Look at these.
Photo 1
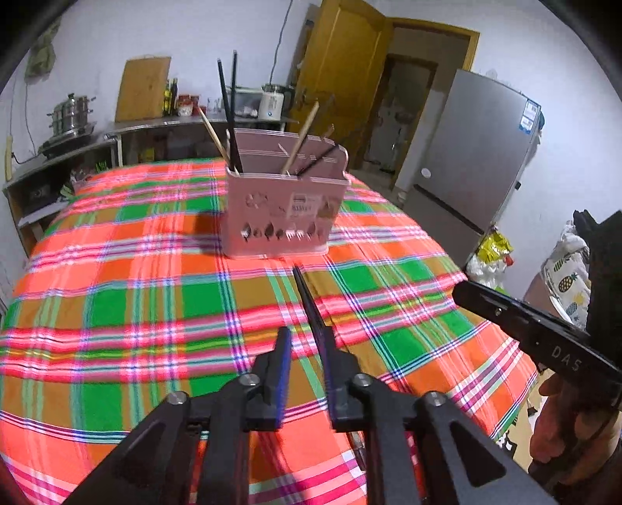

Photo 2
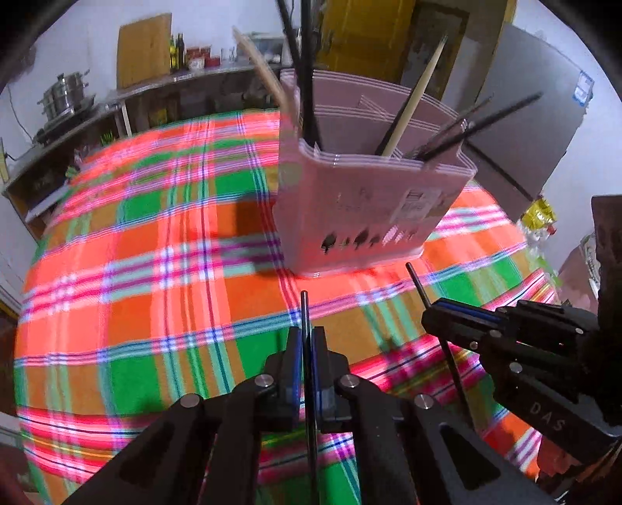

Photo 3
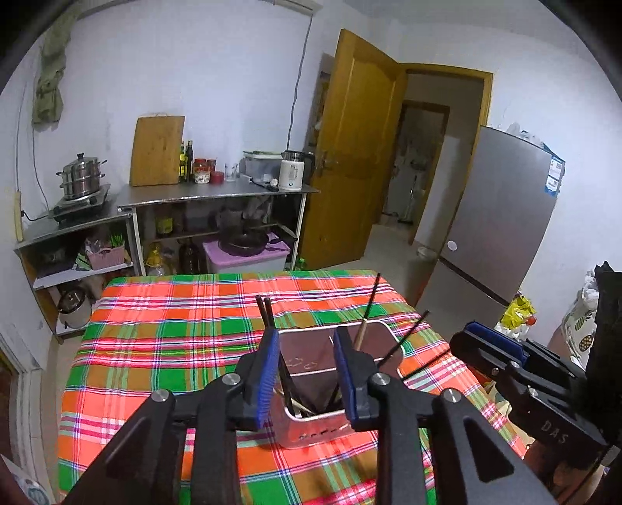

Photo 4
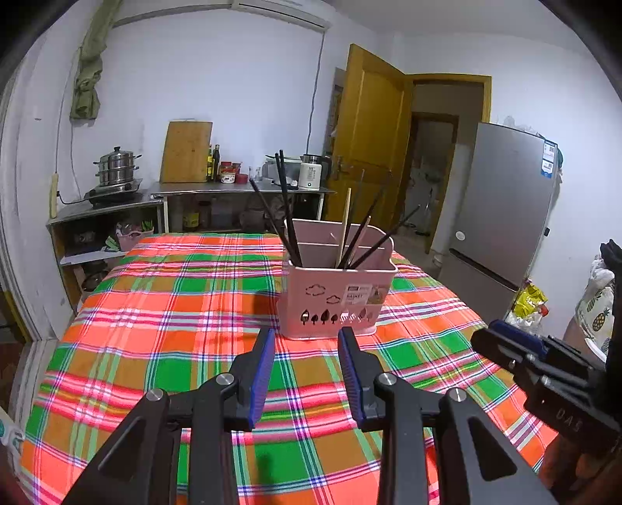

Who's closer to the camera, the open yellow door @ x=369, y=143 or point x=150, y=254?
Point x=150, y=254
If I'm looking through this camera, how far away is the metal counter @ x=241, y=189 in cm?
Approximately 126.5 cm
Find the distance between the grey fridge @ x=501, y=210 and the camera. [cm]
Approximately 87.8 cm
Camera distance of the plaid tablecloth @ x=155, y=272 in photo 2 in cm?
Approximately 17.5 cm
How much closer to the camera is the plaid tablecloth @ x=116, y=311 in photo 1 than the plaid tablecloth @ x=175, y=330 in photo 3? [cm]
19.0 cm
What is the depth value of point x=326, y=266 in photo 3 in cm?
Approximately 208.4 cm
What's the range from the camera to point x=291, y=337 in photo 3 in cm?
Approximately 26.3 cm
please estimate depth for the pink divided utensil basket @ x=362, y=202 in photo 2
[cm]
Approximately 14.7 cm
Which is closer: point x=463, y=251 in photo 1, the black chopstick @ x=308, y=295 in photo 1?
The black chopstick @ x=308, y=295 in photo 1
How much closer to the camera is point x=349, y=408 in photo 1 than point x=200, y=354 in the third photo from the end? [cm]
8.2 cm
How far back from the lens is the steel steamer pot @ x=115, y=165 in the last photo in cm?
Approximately 89.3 cm
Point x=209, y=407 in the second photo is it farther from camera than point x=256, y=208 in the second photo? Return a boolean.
False
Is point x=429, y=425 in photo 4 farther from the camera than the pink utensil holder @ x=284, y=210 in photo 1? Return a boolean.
False
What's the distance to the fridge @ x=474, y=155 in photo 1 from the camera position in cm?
Approximately 85.8 cm
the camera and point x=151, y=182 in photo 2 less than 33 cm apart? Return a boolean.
True
